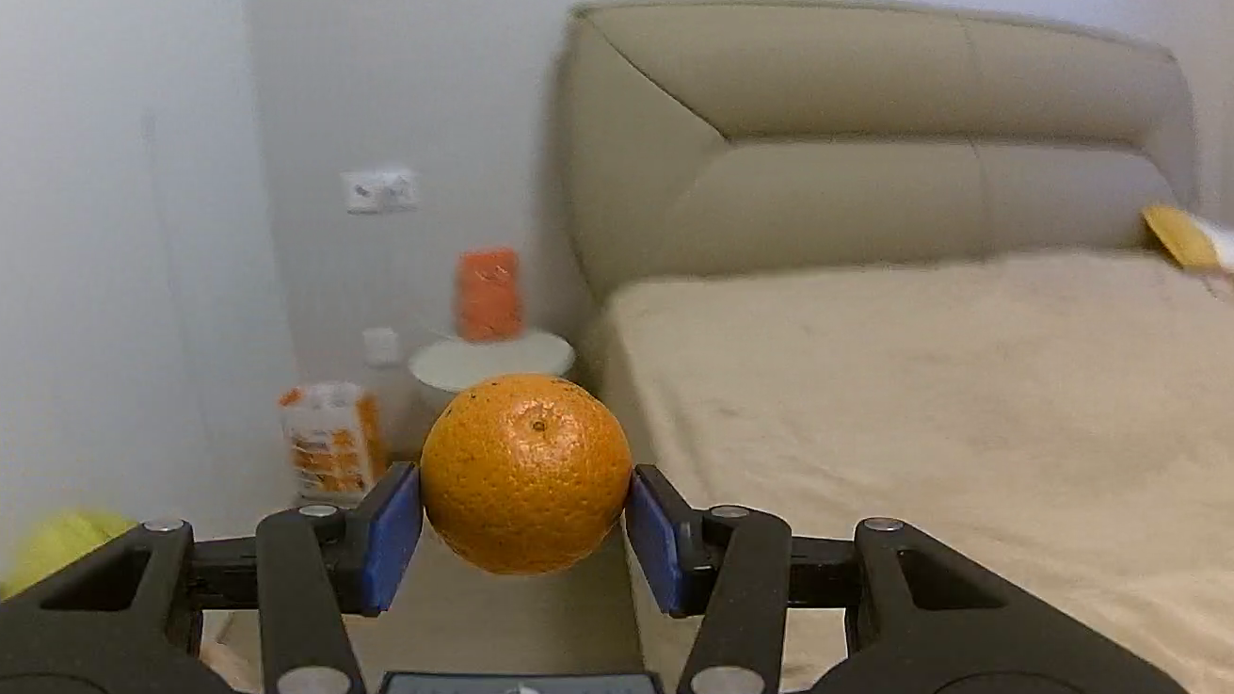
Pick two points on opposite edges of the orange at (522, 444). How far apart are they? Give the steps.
True size ≈ 3.9 cm
Edge pixels: (514, 374), (539, 574)
Size in pixels = sqrt((539 - 514)^2 + (574 - 374)^2) = 202 px
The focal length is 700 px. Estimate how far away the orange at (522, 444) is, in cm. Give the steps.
Depth = focal length * true size / size in pixels = 700 * 3.9 / 202 = 13.5 cm
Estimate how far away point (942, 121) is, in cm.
132.4
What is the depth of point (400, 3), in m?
1.47
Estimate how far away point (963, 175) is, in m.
1.33
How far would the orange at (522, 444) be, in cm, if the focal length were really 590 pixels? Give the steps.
Depth = focal length * true size / size in pixels = 590 * 3.9 / 202 = 11.4 cm
